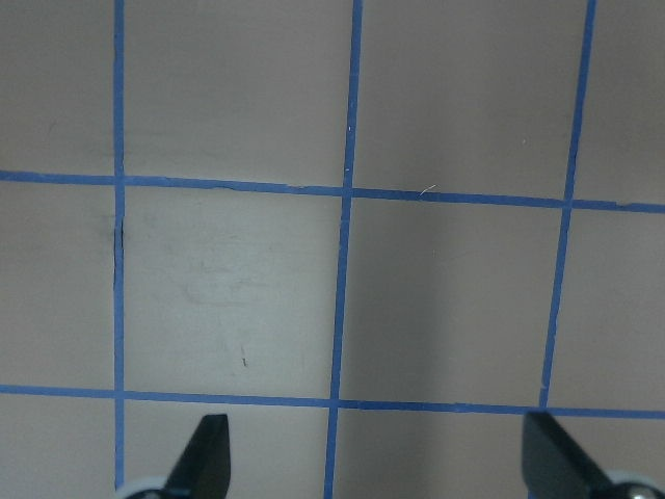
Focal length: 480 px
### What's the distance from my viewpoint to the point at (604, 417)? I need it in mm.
Around 555 millimetres.

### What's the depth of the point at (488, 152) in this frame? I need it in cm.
The camera is 51.2 centimetres from the point at (488, 152).

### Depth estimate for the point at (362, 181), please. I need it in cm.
It's about 51.2 centimetres away.

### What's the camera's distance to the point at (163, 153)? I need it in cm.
That's 50.3 centimetres.

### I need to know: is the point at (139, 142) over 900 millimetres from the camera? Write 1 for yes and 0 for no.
0

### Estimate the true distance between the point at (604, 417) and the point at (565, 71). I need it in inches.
The distance is about 15.4 inches.

